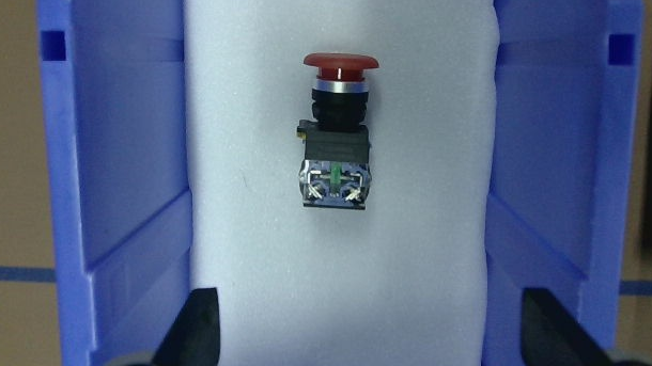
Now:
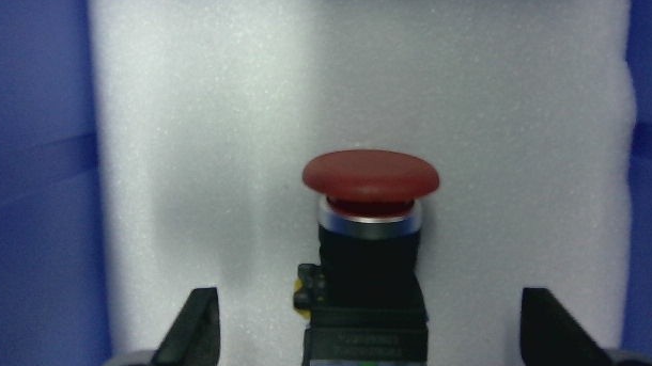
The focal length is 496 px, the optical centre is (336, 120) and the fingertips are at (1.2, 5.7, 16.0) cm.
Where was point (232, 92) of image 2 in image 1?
[264, 18]
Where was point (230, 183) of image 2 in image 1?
[261, 72]
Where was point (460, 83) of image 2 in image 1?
[396, 17]
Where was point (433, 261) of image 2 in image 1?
[378, 123]
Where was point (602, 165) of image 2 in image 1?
[479, 69]
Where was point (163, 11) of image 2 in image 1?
out of view
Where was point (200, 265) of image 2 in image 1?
[242, 122]
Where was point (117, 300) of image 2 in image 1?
[192, 142]
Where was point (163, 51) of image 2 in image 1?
out of view
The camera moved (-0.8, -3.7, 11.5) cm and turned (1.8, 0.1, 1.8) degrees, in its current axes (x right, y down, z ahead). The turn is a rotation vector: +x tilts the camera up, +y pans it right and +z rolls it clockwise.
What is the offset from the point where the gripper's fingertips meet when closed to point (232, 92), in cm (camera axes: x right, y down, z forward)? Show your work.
Match in image 1: (264, 18)
Lens distortion: small
With the camera's turn undone = (264, 18) rotated by (-1.8, -0.1, -1.8) degrees = (261, 36)
Parallax in y = 36 − 92 = -56 px
Pixels from centre = 36 − 120 = -84 px
Depth = (focal length × move down − pixels from centre × move ahead) ÷ parallax = (496 × (-3.7) − (-84) × 11.5) ÷ (-56) = (-1835.2 − (-966)) ÷ (-56) = -869.2 ÷ (-56) = 15.5 cm
Right of the camera = (x − centre x) × depth ÷ focal length = (232 − 336) × 15.5 ÷ 496 = -3.2 cm
Down from the camera = (y − centre y) × depth ÷ focal length = (92 − 120) × 15.5 ÷ 496 = -0.9 cm
From the fingertips = (right, down, depth) − fingertips = (-3.2, -0.9, 15.5) − (1.2, 5.7, 16.0) = (-4.4, -6.6, -0.5) cm
Is that point where the fingertips would close? no
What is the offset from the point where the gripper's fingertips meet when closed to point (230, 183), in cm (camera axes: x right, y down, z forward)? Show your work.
Match in image 1: (261, 72)
Lens distortion: small
With the camera's turn undone = (261, 72) rotated by (-1.8, -0.1, -1.8) degrees = (259, 90)
Parallax in y = 90 − 183 = -93 px
Pixels from centre = 90 − 120 = -30 px
Depth = (focal length × move down − pixels from centre × move ahead) ÷ parallax = (496 × (-3.7) − (-30) × 11.5) ÷ (-93) = (-1835.2 − (-345)) ÷ (-93) = -1490.2 ÷ (-93) = 16.0 cm
Right of the camera = (x − centre x) × depth ÷ focal length = (230 − 336) × 16.0 ÷ 496 = -3.4 cm
Down from the camera = (y − centre y) × depth ÷ focal length = (183 − 120) × 16.0 ÷ 496 = 2.0 cm
From the fingertips = (right, down, depth) − fingertips = (-3.4, 2.0, 16.0) − (1.2, 5.7, 16.0) = (-4.6, -3.7, 0.0) cm
Is that point where the fingertips would close? no
